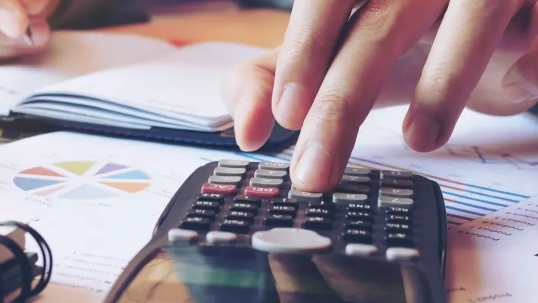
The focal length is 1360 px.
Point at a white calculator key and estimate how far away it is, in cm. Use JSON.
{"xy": [290, 241], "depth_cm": 34.2}
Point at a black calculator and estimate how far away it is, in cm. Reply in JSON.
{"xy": [288, 289], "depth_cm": 31.8}
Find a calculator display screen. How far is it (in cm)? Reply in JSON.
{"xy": [283, 293], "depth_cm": 31.7}
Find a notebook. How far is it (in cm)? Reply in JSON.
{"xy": [60, 79], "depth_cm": 60.5}
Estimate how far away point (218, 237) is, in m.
0.346
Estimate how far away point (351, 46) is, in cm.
41.5
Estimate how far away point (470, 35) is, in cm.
41.6
